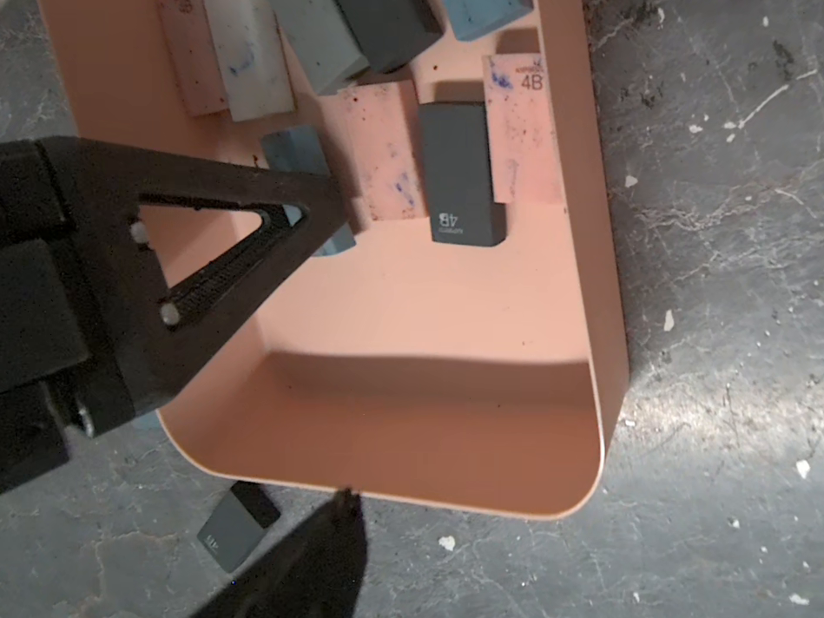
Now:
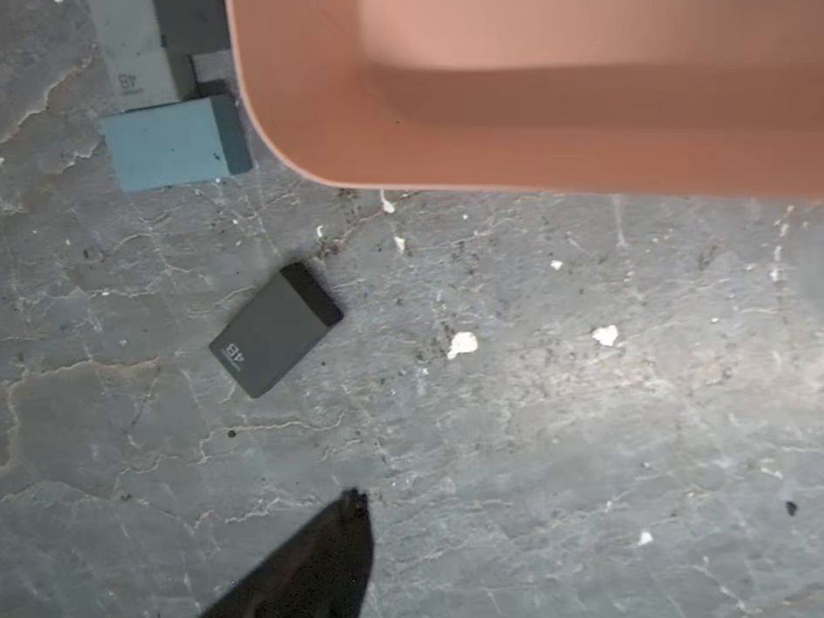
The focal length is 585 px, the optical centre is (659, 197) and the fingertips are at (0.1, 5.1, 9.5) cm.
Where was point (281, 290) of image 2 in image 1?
[233, 499]
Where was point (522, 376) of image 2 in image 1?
[398, 567]
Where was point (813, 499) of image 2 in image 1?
out of view
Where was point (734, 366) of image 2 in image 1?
[537, 574]
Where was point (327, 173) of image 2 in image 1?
[223, 471]
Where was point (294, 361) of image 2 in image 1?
[249, 551]
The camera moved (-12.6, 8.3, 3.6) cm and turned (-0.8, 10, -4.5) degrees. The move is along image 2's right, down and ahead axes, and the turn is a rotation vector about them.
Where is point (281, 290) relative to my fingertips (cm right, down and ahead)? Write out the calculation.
Match in image 1: (233, 499)
Lens distortion: small
Corrected for the turn = (233, 499) rotated by (0.8, -10, 4.5) degrees = (28, 494)
Disparity in x = 28 − 281 = -253 px
Pixels from centre = 28 − 659 = -631 px
Depth = (focal length × move right − pixels from centre × move ahead) ÷ disparity = (585 × (-12.6) − (-631) × 3.6) ÷ (-253) = (-7371 − (-2271.6)) ÷ (-253) = -5099.4 ÷ (-253) = 20.2 cm
Right of the camera ≈ -13.0 cm
Down from the camera ≈ 3.0 cm
Offset = (right, down, depth) − fingertips = (-13.0, 3.0, 20.2) − (0.1, 5.1, 9.5) = (-13.1, -2.1, 10.7) cm
Would closing now pinch that exact spot? no
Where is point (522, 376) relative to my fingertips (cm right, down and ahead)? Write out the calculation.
Match in image 1: (398, 567)
Lens distortion: small
Corrected for the turn = (398, 567) rotated by (0.8, -10, 4.5) degrees = (235, 566)
Disparity in x = 235 − 522 = -287 px
Pixels from centre = 235 − 659 = -424 px
Depth = (focal length × move right − pixels from centre × move ahead) ÷ disparity = (585 × (-12.6) − (-424) × 3.6) ÷ (-287) = (-7371 − (-1526.4)) ÷ (-287) = -5844.6 ÷ (-287) = 20.4 cm
Right of the camera ≈ -4.8 cm
Down from the camera ≈ 5.8 cm
Offset = (right, down, depth) − fingertips = (-4.8, 5.8, 20.4) − (0.1, 5.1, 9.5) = (-4.9, 0.7, 10.9) cm
Would closing now pinch that exact spot? no
